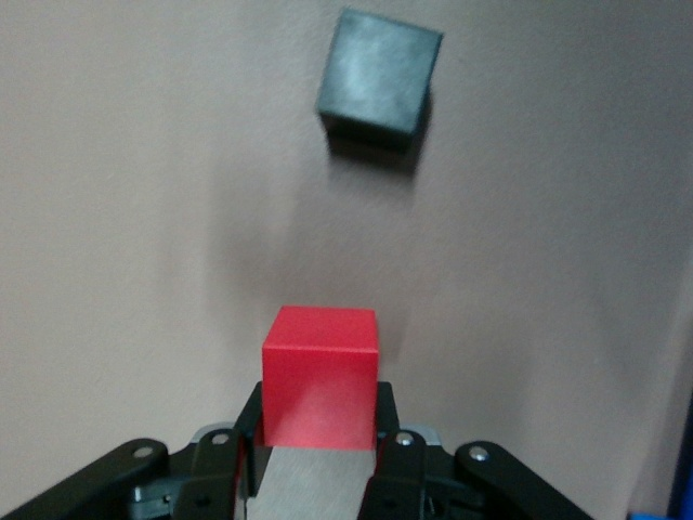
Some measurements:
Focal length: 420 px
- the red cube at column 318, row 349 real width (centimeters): 3
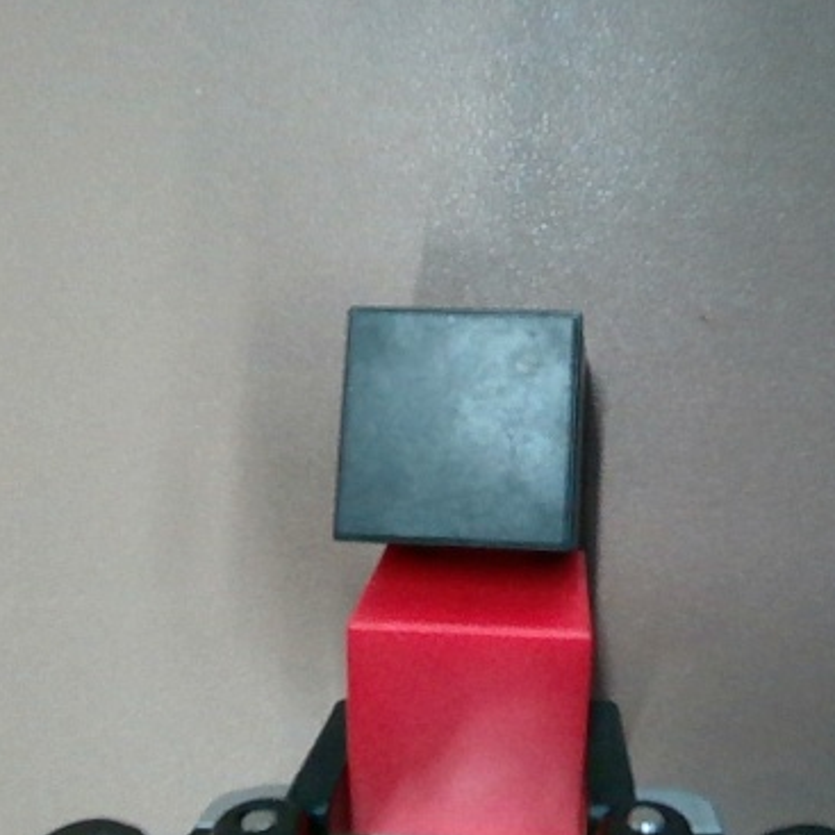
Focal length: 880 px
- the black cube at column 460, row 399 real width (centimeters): 4
